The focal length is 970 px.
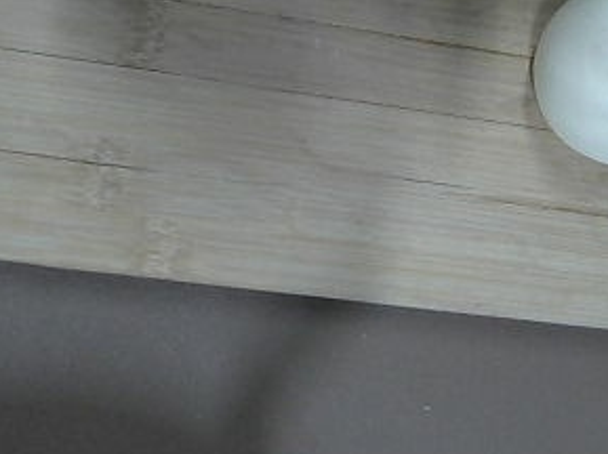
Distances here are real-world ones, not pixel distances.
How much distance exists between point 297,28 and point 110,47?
0.190 feet

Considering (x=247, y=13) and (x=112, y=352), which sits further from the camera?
(x=112, y=352)

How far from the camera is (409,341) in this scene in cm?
33.9

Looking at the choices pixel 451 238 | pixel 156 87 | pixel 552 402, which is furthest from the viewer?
pixel 552 402

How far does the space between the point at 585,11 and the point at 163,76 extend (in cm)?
13.0

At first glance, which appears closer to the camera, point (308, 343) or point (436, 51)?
point (436, 51)

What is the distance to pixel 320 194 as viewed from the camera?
1.015 ft

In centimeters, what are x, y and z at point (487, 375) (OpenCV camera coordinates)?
(6.3, 5.1, 34.5)

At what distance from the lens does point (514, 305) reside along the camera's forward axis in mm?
327

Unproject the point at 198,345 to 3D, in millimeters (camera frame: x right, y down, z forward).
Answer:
(-35, 39, 328)

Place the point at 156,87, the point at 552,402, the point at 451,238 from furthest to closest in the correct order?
the point at 552,402 → the point at 451,238 → the point at 156,87

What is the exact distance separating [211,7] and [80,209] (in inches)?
2.91

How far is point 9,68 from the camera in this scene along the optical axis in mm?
287

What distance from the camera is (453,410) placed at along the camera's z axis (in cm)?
34.6

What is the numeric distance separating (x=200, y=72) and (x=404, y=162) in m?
0.07

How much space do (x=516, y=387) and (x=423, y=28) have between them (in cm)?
13.1

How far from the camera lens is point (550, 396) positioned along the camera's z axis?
1.149 ft

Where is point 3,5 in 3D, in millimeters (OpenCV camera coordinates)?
(-90, -66, 284)

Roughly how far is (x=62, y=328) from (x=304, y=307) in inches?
3.14

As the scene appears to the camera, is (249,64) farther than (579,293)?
No

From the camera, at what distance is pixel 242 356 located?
33.1cm

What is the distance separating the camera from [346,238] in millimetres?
314

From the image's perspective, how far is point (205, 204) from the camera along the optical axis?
304mm
